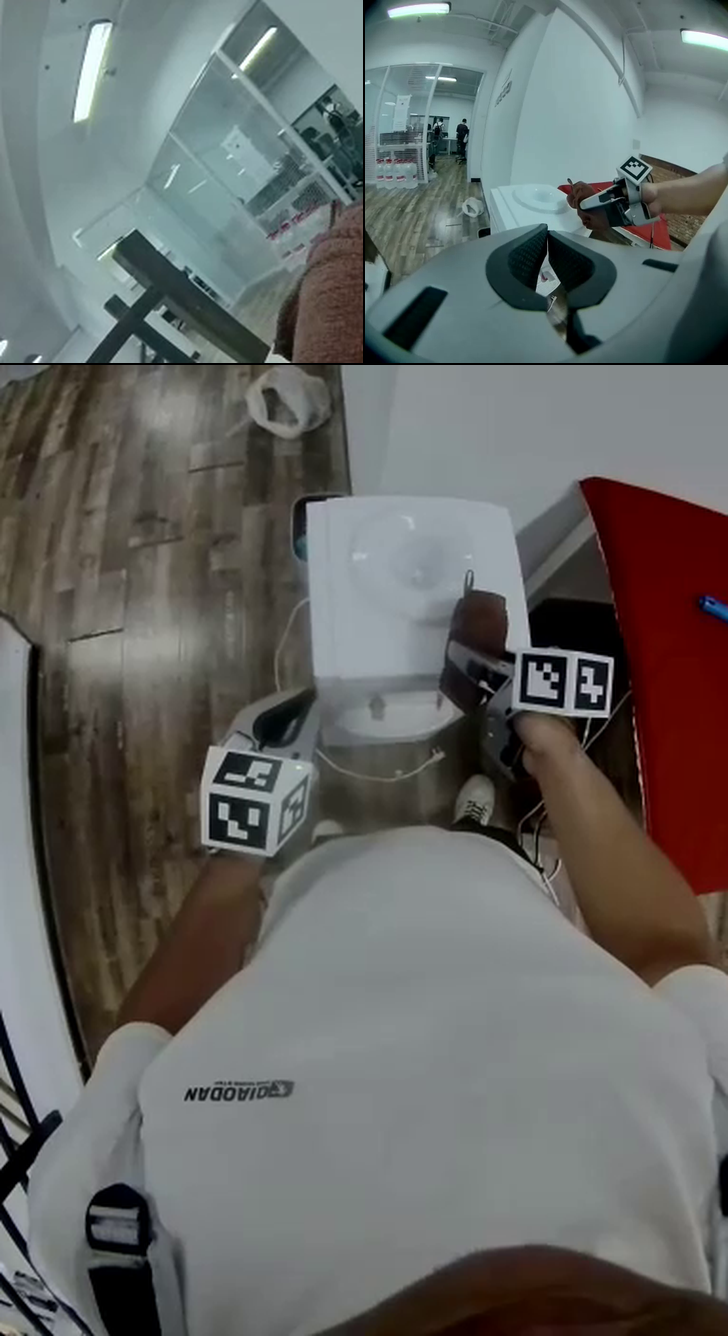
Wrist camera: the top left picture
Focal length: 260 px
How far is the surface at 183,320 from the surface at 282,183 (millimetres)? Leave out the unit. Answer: 2006
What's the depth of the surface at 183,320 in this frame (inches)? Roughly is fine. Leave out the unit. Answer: 53
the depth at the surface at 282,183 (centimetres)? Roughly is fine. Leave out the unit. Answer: 284
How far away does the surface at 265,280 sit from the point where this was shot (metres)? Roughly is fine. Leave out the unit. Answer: 3.50
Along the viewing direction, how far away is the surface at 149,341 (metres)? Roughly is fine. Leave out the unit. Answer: 1.17
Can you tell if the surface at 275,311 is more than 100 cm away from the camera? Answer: yes
